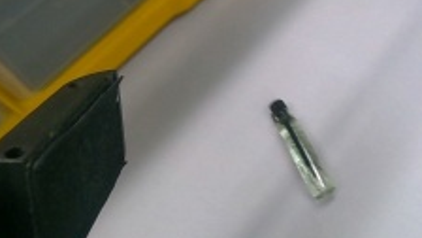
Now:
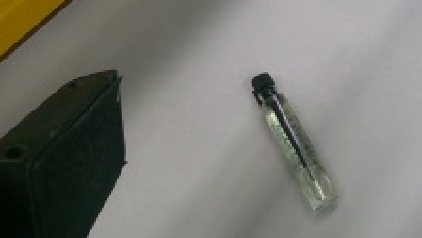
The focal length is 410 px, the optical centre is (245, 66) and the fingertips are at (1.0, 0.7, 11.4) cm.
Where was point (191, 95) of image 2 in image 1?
[224, 118]
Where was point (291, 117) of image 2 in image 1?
[299, 131]
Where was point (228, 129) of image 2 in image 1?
[251, 143]
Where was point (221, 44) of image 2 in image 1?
[247, 80]
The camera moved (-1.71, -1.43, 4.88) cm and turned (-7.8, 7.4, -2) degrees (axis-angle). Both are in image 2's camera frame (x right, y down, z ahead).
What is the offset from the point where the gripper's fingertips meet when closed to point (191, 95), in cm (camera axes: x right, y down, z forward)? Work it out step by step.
In image 1: (224, 118)
Lens distortion: small
Without the rotation = (224, 118) rotated by (7.8, -7.4, 2) degrees = (170, 61)
Shift in y = 61 - 95 = -34 px
Pixels from centre = 61 - 66 = -5 px
Depth = (focal length * move down - pixels from centre * move ahead) / shift = (410 * (-1.43) - (-5) * 4.88) / (-34) = (-586.3 - (-24.4)) / (-34) = -561.9 / (-34) = 16.5 cm
Right of the camera = (x - centre x) * depth / focal length = (191 - 245) * 16.5 / 410 = -2.2 cm
Down from the camera = (y - centre y) * depth / focal length = (95 - 66) * 16.5 / 410 = 1.2 cm
From the fingertips = (right, down, depth) - fingertips = (-2.2, 1.2, 16.5) - (1.0, 0.7, 11.4) = (-3.2, 0.5, 5.1) cm
Between the fingers? no
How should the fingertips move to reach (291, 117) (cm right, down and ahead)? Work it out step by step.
In image 1: (299, 131)
Lens distortion: small
Without the rotation = (299, 131) rotated by (7.8, -7.4, 2) degrees = (244, 75)
Shift in x = 244 - 291 = -47 px
Pixels from centre = 244 - 245 = -1 px
Depth = (focal length * move right - pixels from centre * move ahead) / shift = (410 * (-1.71) - (-1) * 4.88) / (-47) = (-701.1 - (-4.88)) / (-47) = -696.22 / (-47) = 14.8 cm
Right of the camera = (x - centre x) * depth / focal length = (291 - 245) * 14.8 / 410 = 1.7 cm
Down from the camera = (y - centre y) * depth / focal length = (117 - 66) * 14.8 / 410 = 1.8 cm
From the fingertips = (right, down, depth) - fingertips = (1.7, 1.8, 14.8) - (1.0, 0.7, 11.4) = (0.7, 1.1, 3.4) cm
Between the fingers? no
